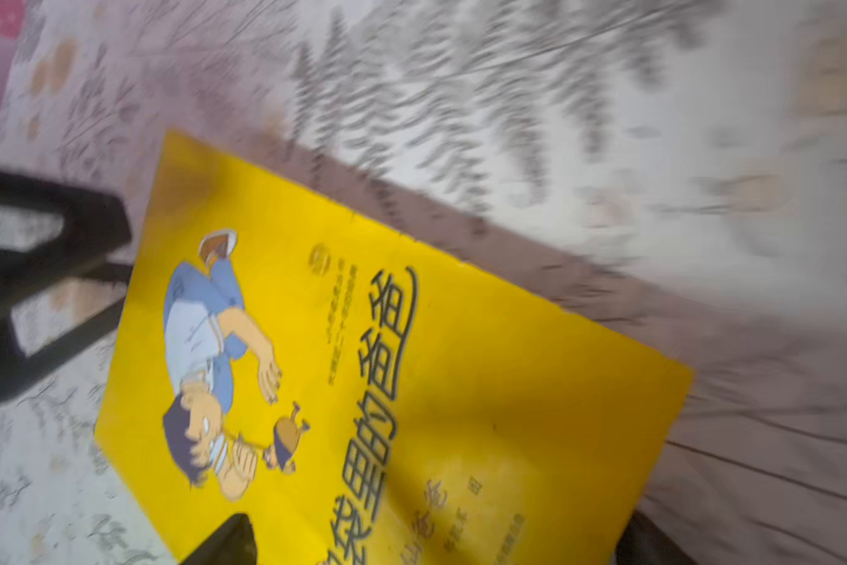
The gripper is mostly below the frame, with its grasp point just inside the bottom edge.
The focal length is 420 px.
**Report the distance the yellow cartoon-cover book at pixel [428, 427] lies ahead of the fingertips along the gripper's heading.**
Close to 2.2 cm.

